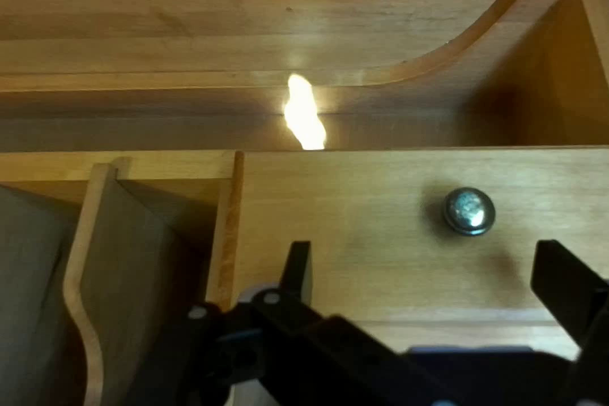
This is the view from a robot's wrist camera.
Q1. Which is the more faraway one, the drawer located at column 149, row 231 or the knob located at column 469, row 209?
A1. The farther one is the drawer.

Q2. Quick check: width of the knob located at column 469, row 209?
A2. It's about 2.1 cm across.

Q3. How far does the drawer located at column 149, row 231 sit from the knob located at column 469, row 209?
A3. About 19.9 cm, straight-line.

